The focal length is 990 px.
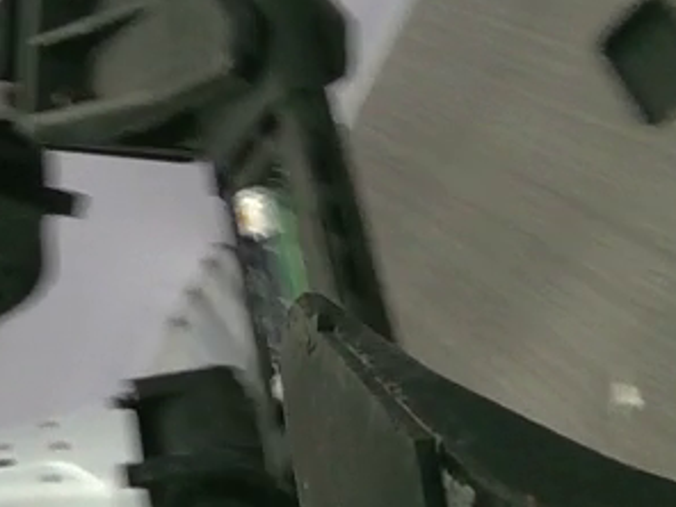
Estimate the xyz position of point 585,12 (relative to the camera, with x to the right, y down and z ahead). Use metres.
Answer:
(0.132, -0.134, 0.586)

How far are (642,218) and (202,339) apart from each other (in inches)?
15.86

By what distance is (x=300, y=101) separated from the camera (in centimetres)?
18.3

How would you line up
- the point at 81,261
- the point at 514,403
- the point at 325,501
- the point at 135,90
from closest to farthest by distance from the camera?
the point at 325,501 → the point at 135,90 → the point at 514,403 → the point at 81,261

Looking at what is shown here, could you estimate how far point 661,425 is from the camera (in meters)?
0.464

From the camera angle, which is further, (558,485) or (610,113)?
(610,113)

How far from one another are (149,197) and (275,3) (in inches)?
23.78

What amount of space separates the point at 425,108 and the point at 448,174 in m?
0.065

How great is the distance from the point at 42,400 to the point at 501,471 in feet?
2.560

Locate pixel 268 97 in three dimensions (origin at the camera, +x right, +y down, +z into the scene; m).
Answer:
(-0.013, -0.029, 0.186)

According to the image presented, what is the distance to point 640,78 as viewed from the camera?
21.15 inches

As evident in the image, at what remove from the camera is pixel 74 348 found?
2.645 ft

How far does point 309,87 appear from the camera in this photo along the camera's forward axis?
0.185 metres

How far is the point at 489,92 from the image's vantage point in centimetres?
63.0

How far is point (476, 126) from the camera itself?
629mm

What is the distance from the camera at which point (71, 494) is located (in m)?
0.463

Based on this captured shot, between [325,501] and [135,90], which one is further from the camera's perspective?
[135,90]

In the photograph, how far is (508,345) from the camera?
54.7 cm

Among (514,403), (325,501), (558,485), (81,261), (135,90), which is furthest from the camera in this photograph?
(81,261)

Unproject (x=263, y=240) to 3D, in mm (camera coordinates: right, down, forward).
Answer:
(-14, -2, 183)

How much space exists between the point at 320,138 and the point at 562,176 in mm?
394

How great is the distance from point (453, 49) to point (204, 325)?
11.82 inches
